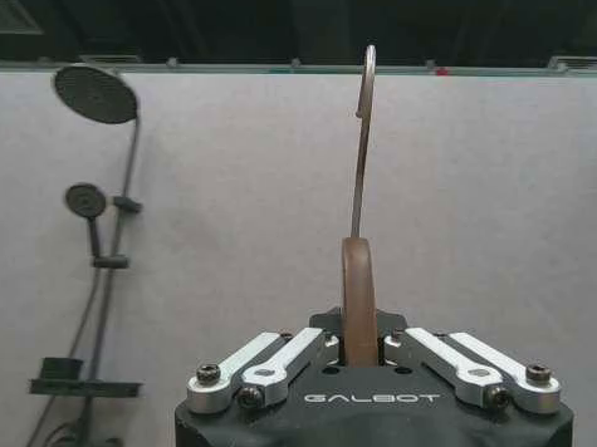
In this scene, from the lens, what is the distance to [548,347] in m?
1.400

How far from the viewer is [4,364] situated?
1541 mm

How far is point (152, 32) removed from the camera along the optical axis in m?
4.621

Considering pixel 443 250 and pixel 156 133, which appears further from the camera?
pixel 156 133

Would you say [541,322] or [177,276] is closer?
[541,322]

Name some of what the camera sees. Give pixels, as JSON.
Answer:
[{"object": "wooden hanger", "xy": [360, 290]}]

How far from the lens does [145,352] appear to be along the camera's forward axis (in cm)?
151.2

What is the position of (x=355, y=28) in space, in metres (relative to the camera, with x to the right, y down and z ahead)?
(0.516, -1.780, 4.384)

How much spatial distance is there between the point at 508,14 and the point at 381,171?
328.1 centimetres

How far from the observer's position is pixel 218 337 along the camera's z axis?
4.932 ft

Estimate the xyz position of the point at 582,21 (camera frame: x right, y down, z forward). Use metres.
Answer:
(2.170, -1.544, 3.549)

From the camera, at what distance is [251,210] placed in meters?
1.612

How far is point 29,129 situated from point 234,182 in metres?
0.772

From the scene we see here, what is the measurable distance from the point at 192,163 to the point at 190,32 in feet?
11.043

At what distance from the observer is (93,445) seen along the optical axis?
4.616ft

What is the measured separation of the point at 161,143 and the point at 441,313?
1085 mm

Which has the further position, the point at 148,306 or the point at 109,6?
the point at 109,6

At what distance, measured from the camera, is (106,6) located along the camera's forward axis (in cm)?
379.9
